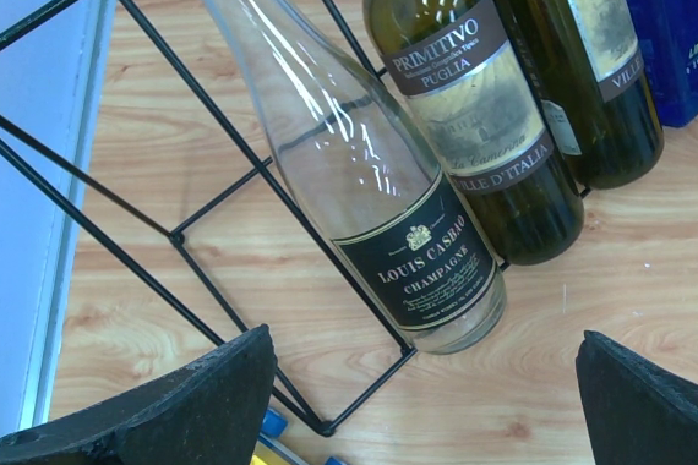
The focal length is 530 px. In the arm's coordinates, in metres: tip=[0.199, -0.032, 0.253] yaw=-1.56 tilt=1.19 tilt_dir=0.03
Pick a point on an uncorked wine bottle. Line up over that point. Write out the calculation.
Uncorked wine bottle: pixel (566, 15)
Going straight down, the gripper lands at: (437, 401)
Gap right in the picture ≈ 0.076 m
Gap up in the picture ≈ 0.211 m
Picture right, in the arm's axes = (cos(yaw), sin(yaw)) = (cos(-1.56), sin(-1.56)) = (0.011, -1.000)
Picture up, in the arm's axes = (-sin(yaw), cos(yaw)) = (1.000, 0.011)
Move = gap right · picture right + gap up · picture up = 0.076 · (0.011, -1.000) + 0.211 · (1.000, 0.011) = (0.212, -0.074) m
Goal = tip + move = (0.199, -0.032) + (0.212, -0.074) = (0.411, -0.106) m
Distance to move = √(0.212² + (-0.074)²) = 0.225 m
Lined up before the move (within 0.02 m)? 0.225 ≥ 0.02, so no
